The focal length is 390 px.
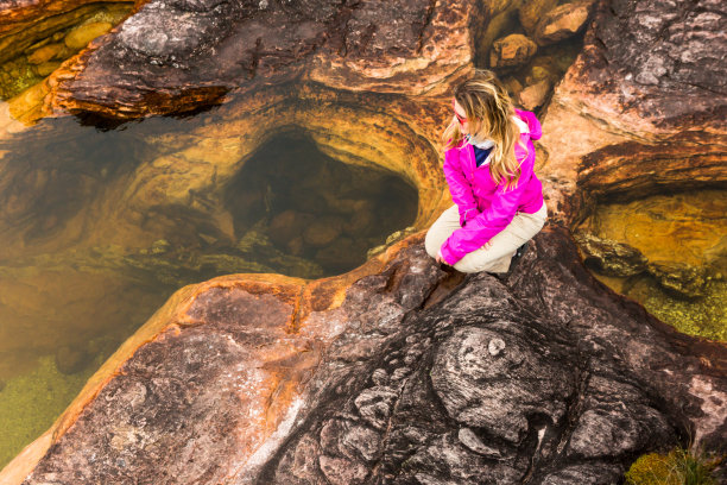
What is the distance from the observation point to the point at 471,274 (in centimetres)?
264

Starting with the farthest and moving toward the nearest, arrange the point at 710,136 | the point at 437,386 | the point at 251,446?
the point at 710,136 > the point at 251,446 > the point at 437,386

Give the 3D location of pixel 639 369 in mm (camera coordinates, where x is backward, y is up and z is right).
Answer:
(-2166, -709, 1548)

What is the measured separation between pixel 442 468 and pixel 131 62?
3.86m

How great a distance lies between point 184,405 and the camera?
244 centimetres

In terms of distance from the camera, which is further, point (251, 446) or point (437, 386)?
point (251, 446)

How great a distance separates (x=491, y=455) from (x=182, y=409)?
184 cm

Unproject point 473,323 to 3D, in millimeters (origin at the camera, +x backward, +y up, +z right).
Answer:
(-2170, -457, 617)

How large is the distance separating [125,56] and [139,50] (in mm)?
149

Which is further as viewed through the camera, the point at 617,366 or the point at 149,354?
the point at 149,354

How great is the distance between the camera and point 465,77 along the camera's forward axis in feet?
12.4

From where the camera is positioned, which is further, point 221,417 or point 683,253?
point 683,253

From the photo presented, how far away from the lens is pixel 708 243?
3.64 meters

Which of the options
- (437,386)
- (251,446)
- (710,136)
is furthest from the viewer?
(710,136)

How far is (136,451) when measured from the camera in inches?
91.3

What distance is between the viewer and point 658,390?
80.7 inches

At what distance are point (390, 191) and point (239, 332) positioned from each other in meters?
2.78

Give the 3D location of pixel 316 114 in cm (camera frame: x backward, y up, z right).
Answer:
(-421, 139, -51)

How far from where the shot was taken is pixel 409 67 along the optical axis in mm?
3621

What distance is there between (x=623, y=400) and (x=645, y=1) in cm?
339

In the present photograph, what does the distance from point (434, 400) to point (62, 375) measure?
186 inches

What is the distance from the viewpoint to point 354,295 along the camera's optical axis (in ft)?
9.40

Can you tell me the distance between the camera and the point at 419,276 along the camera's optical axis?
2777 mm
